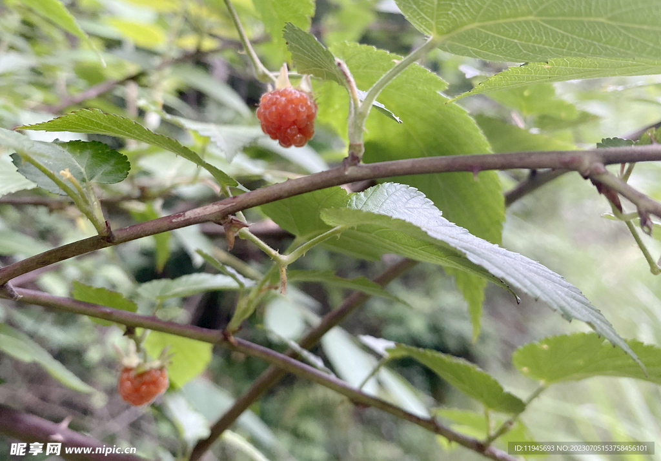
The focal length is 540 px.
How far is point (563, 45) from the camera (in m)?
0.094
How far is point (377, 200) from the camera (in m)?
0.099
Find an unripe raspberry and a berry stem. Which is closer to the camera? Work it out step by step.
Unripe raspberry: pixel (287, 113), depth ≈ 12.2 cm
Berry stem: pixel (383, 83), depth ≈ 10.1 cm
Depths: 10.1 < 12.2
Closer to the camera: berry stem
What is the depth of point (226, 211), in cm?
9.9
